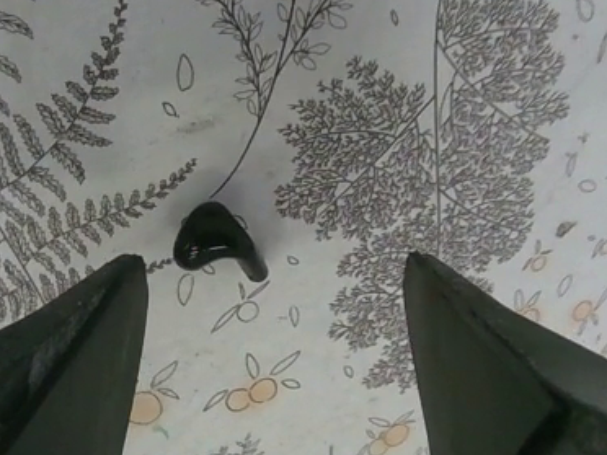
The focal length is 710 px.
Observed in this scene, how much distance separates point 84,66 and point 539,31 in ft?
0.393

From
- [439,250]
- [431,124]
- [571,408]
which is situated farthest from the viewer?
[439,250]

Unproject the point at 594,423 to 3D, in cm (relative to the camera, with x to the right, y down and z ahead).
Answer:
(2.6, 1.7, 6.4)

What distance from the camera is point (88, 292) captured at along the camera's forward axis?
0.386ft

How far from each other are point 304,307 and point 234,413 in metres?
0.041

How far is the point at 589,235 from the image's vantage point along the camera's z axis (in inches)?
9.41

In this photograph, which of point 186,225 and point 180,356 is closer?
point 186,225

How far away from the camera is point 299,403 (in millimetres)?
227

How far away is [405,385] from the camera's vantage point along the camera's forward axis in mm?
241

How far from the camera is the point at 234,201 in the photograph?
181 millimetres

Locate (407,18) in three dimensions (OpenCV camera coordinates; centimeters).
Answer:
(2.6, -5.2, 17.3)

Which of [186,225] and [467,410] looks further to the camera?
[186,225]

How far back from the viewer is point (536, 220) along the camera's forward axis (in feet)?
0.741

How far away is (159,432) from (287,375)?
4.2cm

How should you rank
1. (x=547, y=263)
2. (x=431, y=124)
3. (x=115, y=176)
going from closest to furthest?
1. (x=115, y=176)
2. (x=431, y=124)
3. (x=547, y=263)

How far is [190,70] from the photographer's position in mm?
159

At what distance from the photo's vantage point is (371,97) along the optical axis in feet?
0.593

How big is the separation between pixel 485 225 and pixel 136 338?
0.394 feet

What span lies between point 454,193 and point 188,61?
0.296ft

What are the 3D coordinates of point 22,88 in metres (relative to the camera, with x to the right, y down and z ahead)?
(-0.060, -0.030, 0.147)

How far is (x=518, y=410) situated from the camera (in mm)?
82

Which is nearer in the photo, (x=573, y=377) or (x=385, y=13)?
(x=573, y=377)
